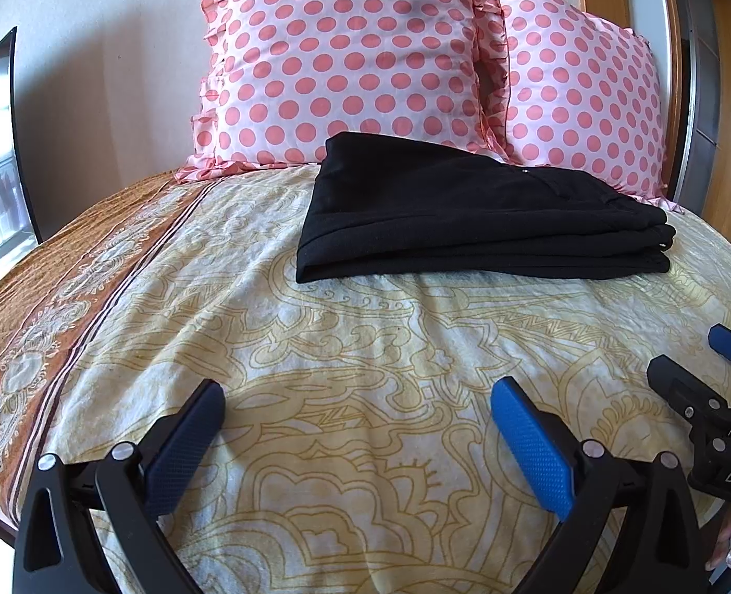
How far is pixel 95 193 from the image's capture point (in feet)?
1.745

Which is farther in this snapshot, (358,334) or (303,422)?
(358,334)

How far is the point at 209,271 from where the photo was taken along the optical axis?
18.5cm

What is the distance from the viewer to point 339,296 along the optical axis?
16.5 cm

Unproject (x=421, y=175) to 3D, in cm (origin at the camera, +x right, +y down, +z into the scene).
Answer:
(4.8, -10.4, 26.0)

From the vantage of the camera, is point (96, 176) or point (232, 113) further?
point (96, 176)

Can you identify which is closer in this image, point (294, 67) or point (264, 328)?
point (264, 328)

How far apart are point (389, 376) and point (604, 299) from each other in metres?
0.152

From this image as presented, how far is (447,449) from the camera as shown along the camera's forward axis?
0.096m

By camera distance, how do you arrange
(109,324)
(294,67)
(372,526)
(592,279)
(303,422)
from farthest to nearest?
(294,67) → (592,279) → (109,324) → (303,422) → (372,526)

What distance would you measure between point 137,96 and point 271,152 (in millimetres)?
392

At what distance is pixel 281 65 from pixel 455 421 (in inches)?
18.60

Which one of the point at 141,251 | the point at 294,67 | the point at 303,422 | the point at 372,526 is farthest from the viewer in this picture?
the point at 294,67

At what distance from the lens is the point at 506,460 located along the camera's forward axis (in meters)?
0.091

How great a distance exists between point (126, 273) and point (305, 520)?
0.212m

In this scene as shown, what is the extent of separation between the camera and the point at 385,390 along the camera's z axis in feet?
0.384

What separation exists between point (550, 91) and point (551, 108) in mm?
28

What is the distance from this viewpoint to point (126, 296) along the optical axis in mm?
161

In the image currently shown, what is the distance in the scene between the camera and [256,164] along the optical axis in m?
0.420

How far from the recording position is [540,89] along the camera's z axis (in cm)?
37.6

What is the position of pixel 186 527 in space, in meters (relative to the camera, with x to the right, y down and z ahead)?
(-0.054, 0.070, 0.067)

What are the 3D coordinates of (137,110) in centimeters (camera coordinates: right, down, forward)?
(-47.0, -38.5, 45.0)

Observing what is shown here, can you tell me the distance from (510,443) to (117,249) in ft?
1.041
